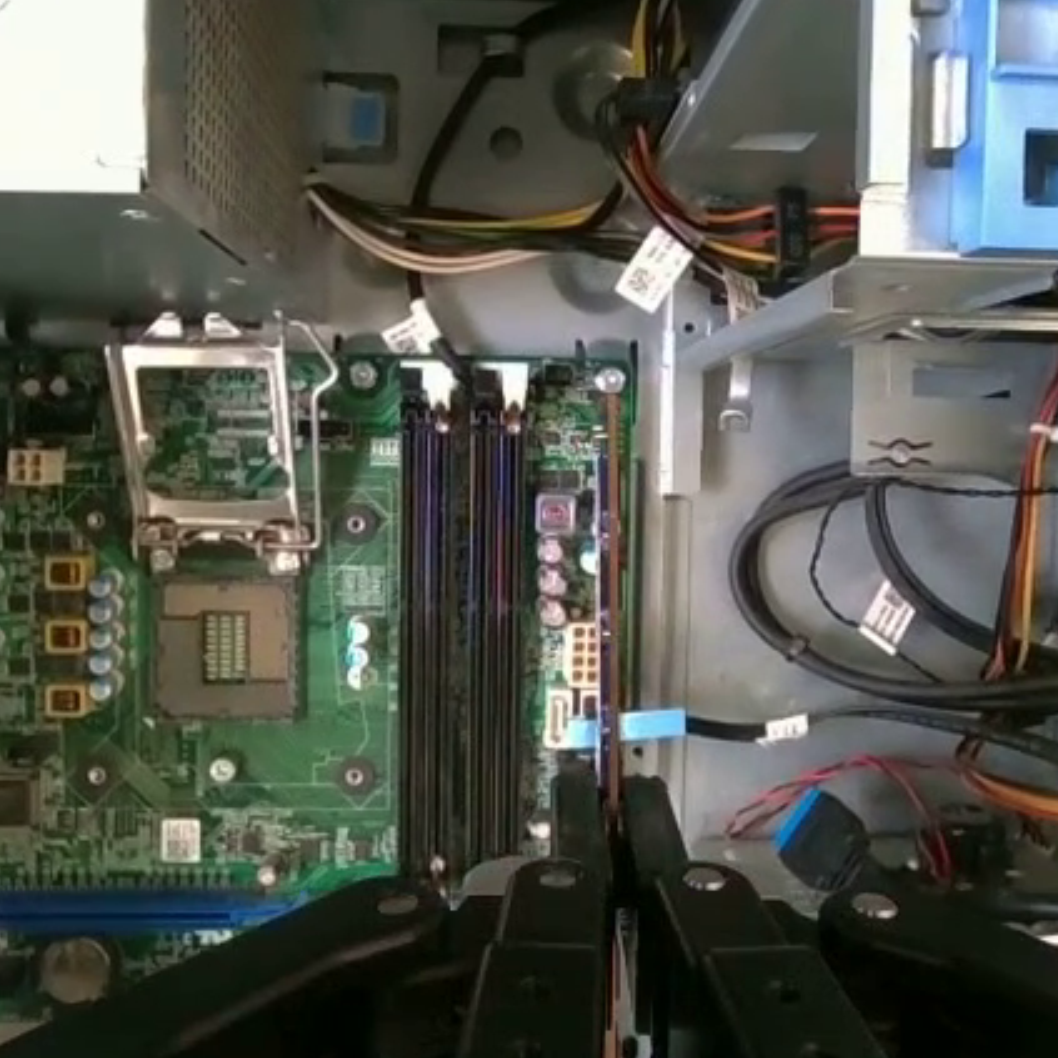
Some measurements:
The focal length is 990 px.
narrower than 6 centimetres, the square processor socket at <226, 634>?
Yes.

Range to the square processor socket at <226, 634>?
Roughly 28.8 centimetres.

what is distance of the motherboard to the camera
Roughly 28.5 centimetres.

